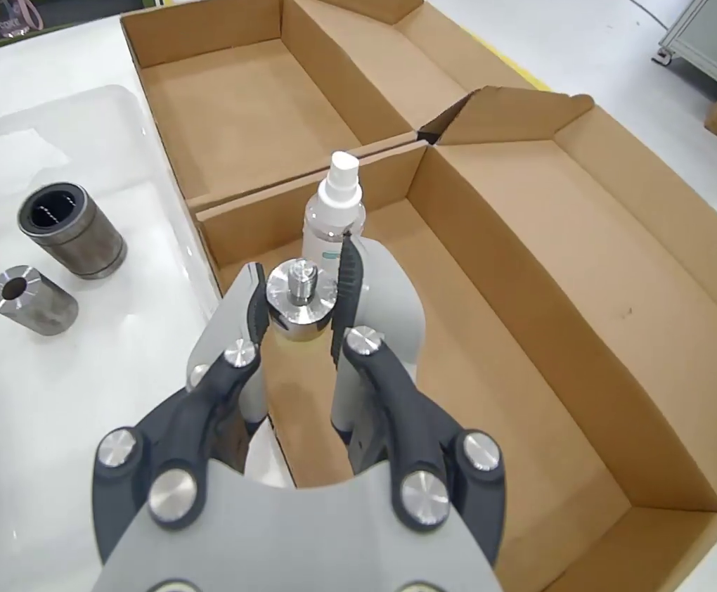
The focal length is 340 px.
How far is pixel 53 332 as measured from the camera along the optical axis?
0.773 ft

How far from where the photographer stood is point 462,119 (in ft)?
0.93

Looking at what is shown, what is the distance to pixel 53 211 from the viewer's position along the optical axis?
0.746 ft

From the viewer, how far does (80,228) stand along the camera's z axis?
0.21 meters

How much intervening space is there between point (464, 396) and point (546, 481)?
3.11 inches

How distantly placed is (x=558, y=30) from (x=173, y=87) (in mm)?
2526

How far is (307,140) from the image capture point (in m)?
0.36

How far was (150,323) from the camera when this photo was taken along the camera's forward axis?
25.8cm

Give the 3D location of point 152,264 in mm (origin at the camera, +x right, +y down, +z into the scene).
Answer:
(-185, -27, 278)

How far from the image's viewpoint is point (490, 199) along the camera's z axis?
0.28 metres

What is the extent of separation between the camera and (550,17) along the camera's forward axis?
6.614 ft

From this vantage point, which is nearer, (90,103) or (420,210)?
(90,103)

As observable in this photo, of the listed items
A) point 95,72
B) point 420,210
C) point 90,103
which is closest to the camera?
point 90,103

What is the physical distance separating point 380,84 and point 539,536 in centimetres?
40.0

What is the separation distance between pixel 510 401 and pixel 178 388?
10.10 inches

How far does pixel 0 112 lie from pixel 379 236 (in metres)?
0.49

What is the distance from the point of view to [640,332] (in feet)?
0.85

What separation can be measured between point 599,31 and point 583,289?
278.7 centimetres

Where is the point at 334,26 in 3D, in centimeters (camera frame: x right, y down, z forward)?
(-2.7, -32.8, 37.3)

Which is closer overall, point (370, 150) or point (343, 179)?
point (343, 179)

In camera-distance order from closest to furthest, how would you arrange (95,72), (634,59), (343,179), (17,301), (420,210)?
(343,179) < (17,301) < (420,210) < (95,72) < (634,59)

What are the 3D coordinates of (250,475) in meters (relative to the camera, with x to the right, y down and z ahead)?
(-0.074, 0.123, 0.229)

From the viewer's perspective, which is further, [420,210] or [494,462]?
[420,210]
